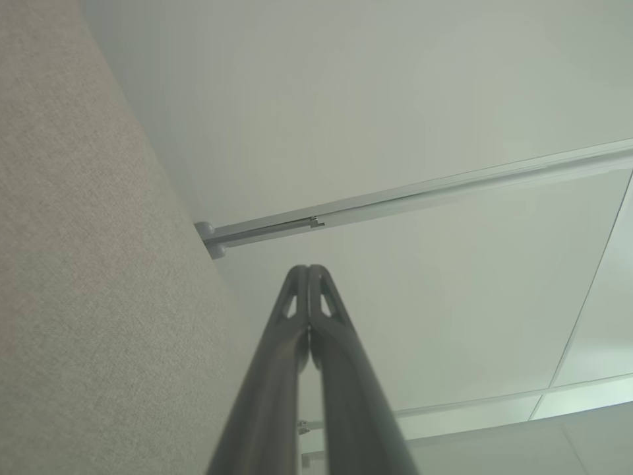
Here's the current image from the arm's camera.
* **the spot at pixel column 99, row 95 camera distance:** 22 centimetres
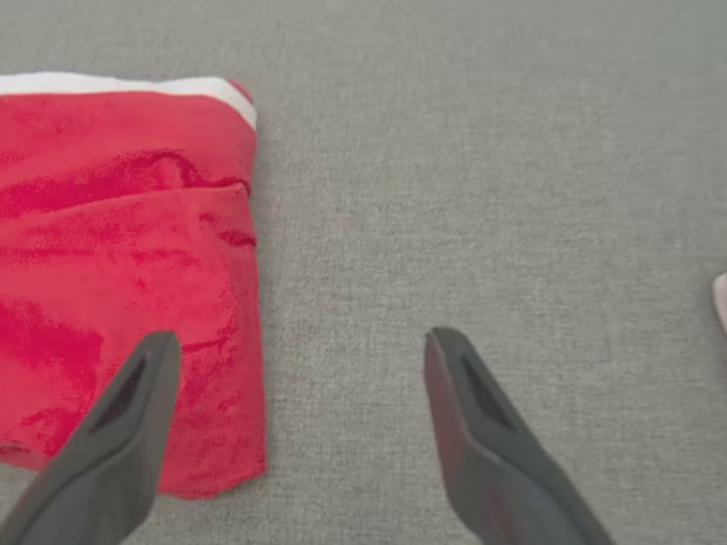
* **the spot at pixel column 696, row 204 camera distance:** 23 centimetres
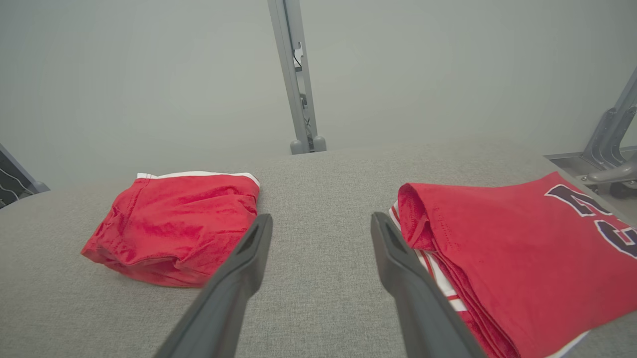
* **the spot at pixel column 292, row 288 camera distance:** 22 centimetres
